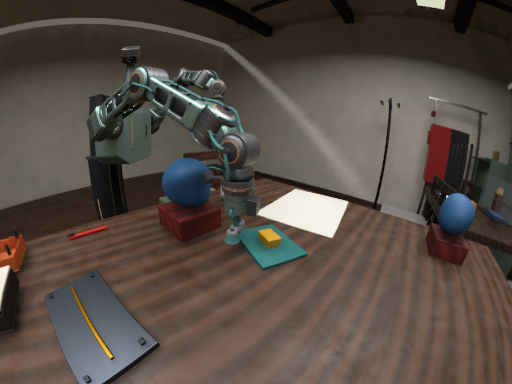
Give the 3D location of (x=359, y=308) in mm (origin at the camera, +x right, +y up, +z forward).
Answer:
(182, -205, 267)

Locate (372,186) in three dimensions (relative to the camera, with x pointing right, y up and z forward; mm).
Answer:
(1929, 91, 2834)

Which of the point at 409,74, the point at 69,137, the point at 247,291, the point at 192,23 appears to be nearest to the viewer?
the point at 247,291

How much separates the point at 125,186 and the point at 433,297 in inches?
158.95

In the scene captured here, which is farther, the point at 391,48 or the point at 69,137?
the point at 69,137

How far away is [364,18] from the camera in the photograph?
2053 mm

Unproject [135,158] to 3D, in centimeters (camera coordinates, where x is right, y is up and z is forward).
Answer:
(-57.6, 16.0, 80.0)

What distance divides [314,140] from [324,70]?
134.4cm

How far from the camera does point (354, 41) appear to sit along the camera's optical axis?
2.350 m

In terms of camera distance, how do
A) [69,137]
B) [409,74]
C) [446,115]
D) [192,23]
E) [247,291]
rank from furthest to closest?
1. [192,23]
2. [69,137]
3. [409,74]
4. [446,115]
5. [247,291]

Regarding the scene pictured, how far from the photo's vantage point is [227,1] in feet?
7.276

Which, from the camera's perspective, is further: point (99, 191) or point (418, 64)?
point (418, 64)

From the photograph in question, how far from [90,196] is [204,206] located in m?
3.339

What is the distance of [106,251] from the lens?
0.354 metres

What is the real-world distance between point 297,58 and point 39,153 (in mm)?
5346

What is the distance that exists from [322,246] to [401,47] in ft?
11.643

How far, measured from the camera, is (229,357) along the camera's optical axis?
18.9 cm

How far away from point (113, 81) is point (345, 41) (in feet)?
14.720

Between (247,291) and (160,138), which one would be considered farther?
(160,138)

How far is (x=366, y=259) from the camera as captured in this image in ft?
1.325

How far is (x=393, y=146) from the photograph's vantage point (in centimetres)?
246.5

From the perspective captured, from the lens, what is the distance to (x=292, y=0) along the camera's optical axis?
210.5 centimetres

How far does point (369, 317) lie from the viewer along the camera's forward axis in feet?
0.799
